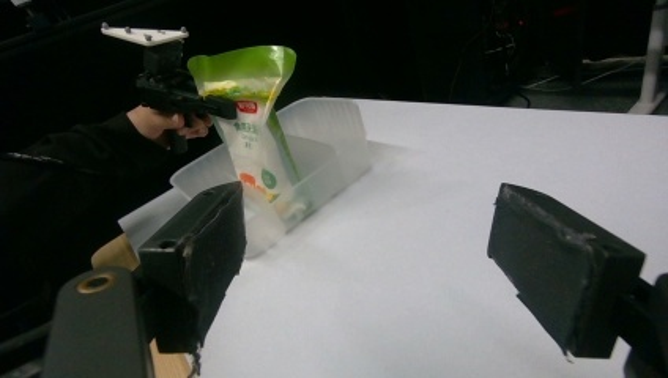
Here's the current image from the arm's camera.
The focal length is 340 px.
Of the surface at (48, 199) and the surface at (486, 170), the surface at (486, 170) is lower.
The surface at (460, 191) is 0.0 inches above the work surface.
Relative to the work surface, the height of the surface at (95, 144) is 6.2 inches.
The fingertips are 6.7 inches off the work surface.
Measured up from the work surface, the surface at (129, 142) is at 5.6 inches.
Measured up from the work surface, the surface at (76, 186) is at 4.9 inches.
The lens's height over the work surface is 9.3 inches.
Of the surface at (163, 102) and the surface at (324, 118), the surface at (324, 118) is lower.
